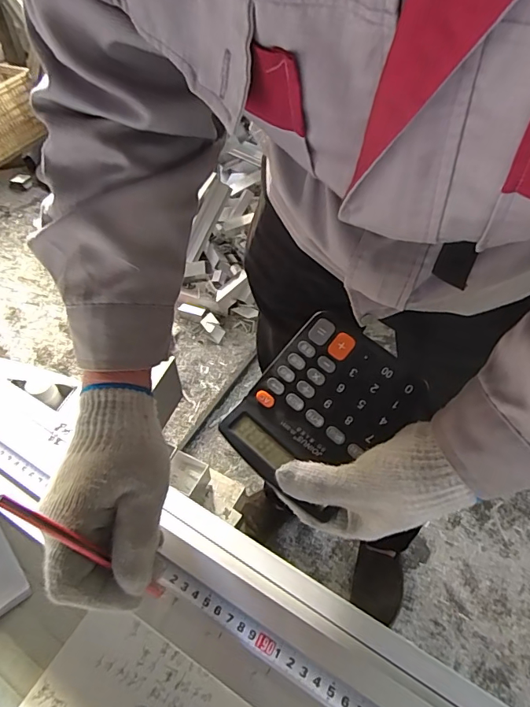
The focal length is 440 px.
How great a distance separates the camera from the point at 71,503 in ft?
0.909

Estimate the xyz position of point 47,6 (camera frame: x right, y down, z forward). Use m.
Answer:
(-0.120, -0.191, 0.242)

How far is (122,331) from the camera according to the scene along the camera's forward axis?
0.320m

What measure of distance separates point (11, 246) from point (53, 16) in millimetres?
1699

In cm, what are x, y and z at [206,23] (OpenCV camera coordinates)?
(-2.9, -16.3, 21.7)

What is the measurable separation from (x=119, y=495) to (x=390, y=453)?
7.41 inches

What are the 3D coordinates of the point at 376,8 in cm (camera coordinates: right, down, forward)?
(4.2, -13.1, 16.7)

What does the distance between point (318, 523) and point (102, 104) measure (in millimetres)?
339

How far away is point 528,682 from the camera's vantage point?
32.91 inches

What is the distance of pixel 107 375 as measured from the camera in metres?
0.317

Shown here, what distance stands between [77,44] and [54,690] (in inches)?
17.71

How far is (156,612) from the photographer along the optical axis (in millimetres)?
317

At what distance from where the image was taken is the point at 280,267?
58.4 centimetres

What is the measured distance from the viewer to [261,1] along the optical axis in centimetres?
18.0

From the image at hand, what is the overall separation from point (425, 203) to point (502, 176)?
0.148 feet

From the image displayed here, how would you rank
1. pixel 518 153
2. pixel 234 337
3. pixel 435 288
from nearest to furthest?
pixel 518 153 → pixel 435 288 → pixel 234 337

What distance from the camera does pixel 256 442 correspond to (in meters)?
0.364

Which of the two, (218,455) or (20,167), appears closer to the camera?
(218,455)

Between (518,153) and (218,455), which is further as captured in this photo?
(218,455)

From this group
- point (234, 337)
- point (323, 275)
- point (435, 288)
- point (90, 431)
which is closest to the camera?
point (90, 431)

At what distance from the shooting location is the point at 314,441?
0.359 metres

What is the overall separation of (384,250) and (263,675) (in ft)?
1.083

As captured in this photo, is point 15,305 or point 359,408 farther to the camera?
point 15,305
